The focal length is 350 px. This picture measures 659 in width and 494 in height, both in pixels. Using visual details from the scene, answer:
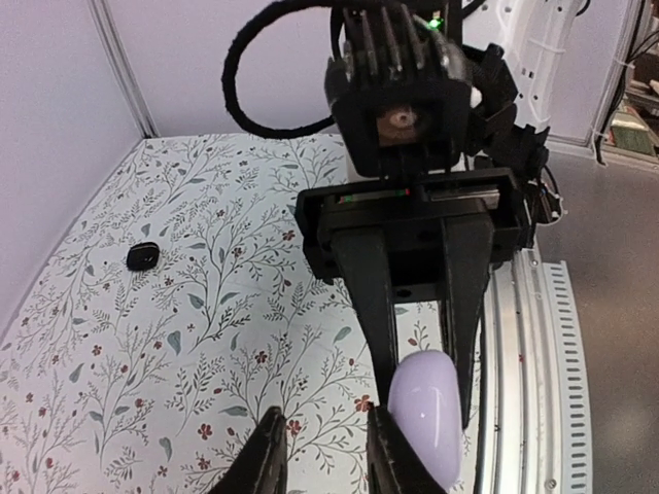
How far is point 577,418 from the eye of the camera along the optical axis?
0.906 ft

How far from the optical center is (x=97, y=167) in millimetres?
642

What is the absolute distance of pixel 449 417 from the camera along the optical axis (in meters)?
0.092

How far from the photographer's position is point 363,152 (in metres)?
0.100

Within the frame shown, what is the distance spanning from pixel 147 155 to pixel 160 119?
14.6 centimetres

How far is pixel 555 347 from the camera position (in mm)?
334

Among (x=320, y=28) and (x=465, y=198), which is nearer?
(x=465, y=198)

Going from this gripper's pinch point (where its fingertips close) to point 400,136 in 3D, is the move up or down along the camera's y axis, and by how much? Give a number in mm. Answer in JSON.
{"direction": "up", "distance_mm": 81}

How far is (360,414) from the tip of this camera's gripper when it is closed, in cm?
26.0

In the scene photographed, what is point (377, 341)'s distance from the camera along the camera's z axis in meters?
0.121

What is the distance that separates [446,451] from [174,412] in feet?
1.127

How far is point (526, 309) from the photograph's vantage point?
0.371m

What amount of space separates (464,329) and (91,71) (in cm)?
81.9

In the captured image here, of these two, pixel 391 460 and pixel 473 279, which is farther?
pixel 473 279

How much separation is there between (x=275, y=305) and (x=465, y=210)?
12.64 inches

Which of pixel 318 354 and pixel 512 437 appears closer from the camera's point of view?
pixel 512 437

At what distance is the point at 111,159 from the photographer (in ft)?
2.237

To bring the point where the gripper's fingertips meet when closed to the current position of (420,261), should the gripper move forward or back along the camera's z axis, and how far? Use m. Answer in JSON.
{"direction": "forward", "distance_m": 0.067}

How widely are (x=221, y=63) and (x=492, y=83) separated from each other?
59.1 cm

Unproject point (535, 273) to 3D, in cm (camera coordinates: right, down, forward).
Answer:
(27.2, 4.0, 40.0)

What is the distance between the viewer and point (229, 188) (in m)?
0.571

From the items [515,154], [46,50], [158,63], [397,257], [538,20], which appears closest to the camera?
[397,257]

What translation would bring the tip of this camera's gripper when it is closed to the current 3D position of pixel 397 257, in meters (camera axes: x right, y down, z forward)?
(0.032, -0.045, 0.062)

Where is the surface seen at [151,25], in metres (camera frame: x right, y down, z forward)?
(-0.365, -0.455, 0.577)

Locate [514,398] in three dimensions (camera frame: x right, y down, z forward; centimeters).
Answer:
(19.6, 16.3, 30.7)

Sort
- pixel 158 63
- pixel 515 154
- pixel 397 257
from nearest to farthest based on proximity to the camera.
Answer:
pixel 397 257 → pixel 515 154 → pixel 158 63

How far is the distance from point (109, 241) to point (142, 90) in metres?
0.413
